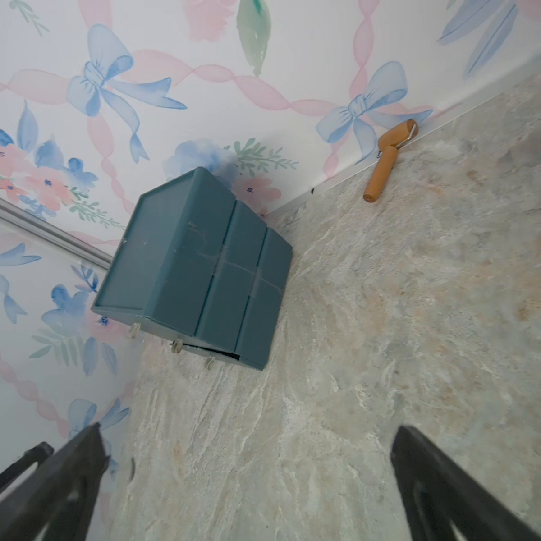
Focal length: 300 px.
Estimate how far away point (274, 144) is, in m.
0.546
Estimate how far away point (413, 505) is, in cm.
8.5
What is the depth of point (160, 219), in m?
0.459
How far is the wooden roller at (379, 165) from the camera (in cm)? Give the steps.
Real size ≈ 12.4 cm
Opposite edges: (365, 190), (407, 120)
Size in pixels = √((407 − 365)² + (190 − 120)²) = 82 px
Depth = focal length × real size ÷ size in pixels = 300 × 12.4 ÷ 82 = 45.4 cm
